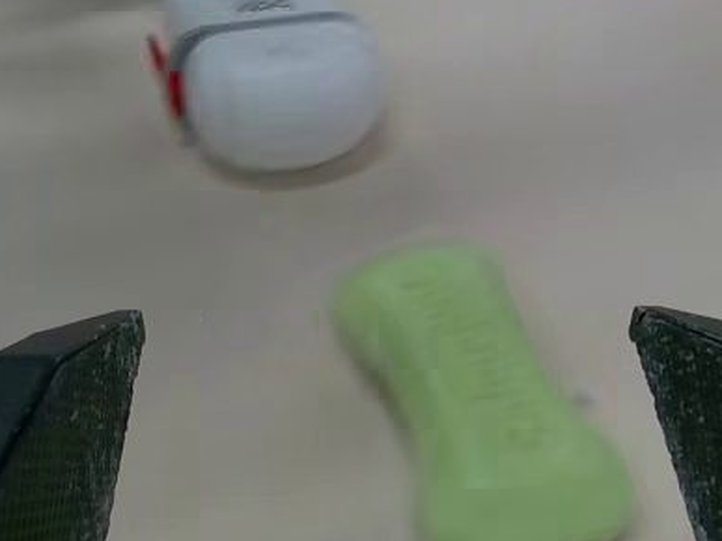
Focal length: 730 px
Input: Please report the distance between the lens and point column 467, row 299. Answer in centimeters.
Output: Relative to the camera, point column 467, row 299 sits at a depth of 19.3 cm.
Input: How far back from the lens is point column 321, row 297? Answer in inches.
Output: Seen from the camera, point column 321, row 297 lies at a depth of 7.8 in.
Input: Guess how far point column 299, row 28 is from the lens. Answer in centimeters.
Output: Point column 299, row 28 has a depth from the camera of 25.7 cm.
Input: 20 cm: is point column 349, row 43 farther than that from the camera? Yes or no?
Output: yes
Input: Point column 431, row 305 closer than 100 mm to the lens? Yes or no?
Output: no
